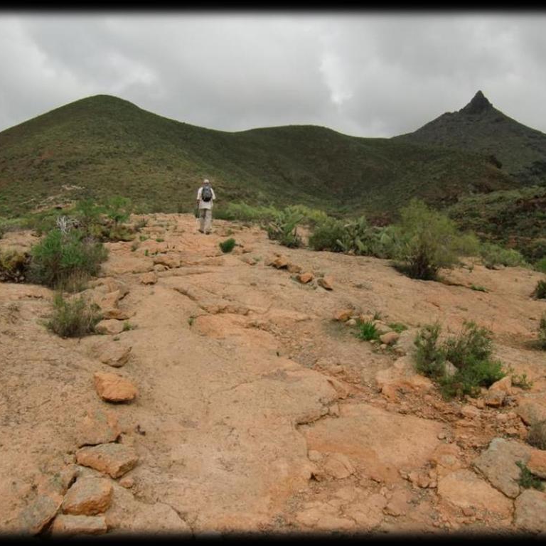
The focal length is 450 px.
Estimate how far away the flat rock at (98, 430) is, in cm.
329.3
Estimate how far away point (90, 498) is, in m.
2.611
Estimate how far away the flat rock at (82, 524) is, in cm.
244.7
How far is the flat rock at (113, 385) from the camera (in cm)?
377.3
